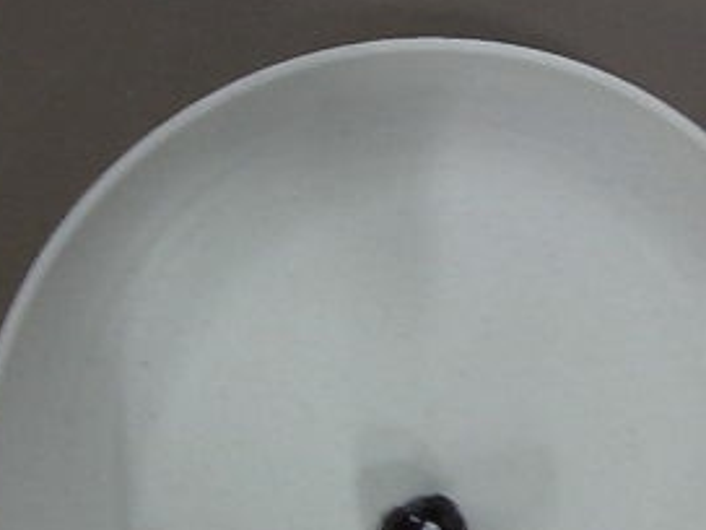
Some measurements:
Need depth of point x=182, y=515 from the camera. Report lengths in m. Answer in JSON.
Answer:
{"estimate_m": 0.291}
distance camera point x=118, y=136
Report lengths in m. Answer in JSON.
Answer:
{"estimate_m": 0.292}
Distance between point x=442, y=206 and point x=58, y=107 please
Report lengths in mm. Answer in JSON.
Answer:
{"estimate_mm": 93}
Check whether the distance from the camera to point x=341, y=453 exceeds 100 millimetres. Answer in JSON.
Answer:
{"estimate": true}
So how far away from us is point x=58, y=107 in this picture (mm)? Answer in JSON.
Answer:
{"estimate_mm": 292}
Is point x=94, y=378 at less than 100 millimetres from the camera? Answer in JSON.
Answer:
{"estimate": false}
